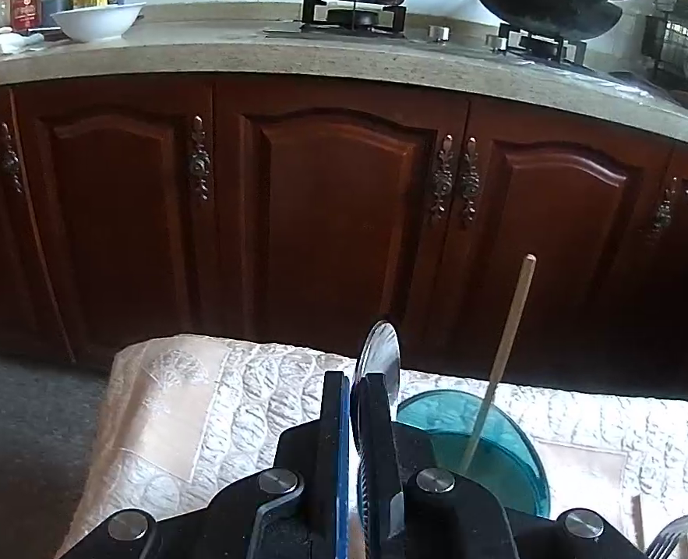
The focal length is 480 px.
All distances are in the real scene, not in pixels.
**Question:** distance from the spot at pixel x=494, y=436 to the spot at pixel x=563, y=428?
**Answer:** Approx. 0.154 m

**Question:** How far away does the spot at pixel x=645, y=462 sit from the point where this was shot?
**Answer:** Approx. 0.373 m

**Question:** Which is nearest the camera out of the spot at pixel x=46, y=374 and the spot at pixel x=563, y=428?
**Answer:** The spot at pixel x=563, y=428

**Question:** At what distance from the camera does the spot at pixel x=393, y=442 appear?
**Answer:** Approx. 0.095 m

